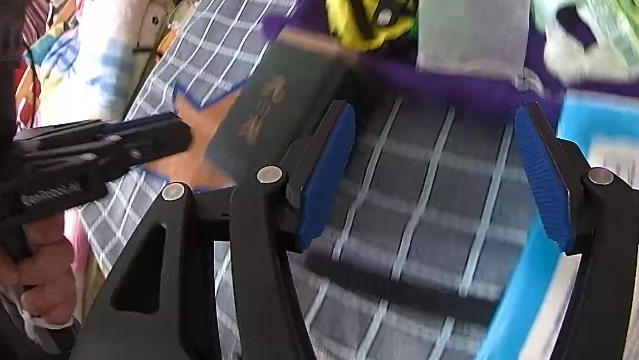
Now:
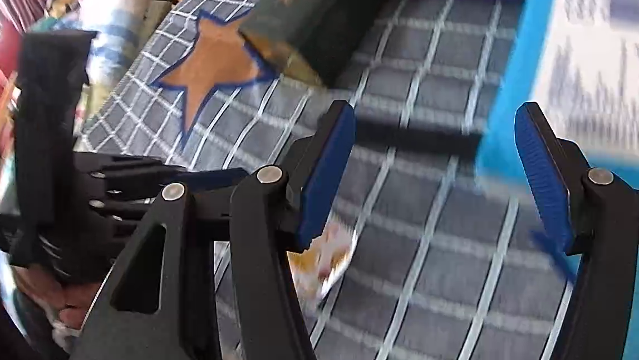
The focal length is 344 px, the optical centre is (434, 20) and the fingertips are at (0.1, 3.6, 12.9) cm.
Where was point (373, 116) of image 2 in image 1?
[362, 264]
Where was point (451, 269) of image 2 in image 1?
out of view
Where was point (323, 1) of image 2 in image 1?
[296, 128]
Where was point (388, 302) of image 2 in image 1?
out of view
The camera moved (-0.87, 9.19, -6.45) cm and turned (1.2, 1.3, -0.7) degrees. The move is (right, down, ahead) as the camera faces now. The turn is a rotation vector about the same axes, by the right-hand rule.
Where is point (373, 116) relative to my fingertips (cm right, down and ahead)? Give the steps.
In image 1: (362, 264)
Lens distortion: too large to triangulate
Estimated depth ≈ 24.0 cm
Right of the camera ≈ -4.5 cm
Down from the camera ≈ 6.9 cm
Offset = (right, down, depth) - fingertips = (-4.5, 6.9, 24.0) - (0.1, 3.6, 12.9) = (-4.6, 3.3, 11.1) cm
Between the fingers? no
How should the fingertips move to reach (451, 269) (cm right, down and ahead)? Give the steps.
In image 1: out of view, so can't triangulate
Estimated depth ≈ 15.6 cm
Right of the camera ≈ 0.9 cm
Down from the camera ≈ 13.9 cm
Offset = (right, down, depth) - fingertips = (0.9, 13.9, 15.6) - (0.1, 3.6, 12.9) = (0.8, 10.3, 2.7) cm
Between the fingers? no
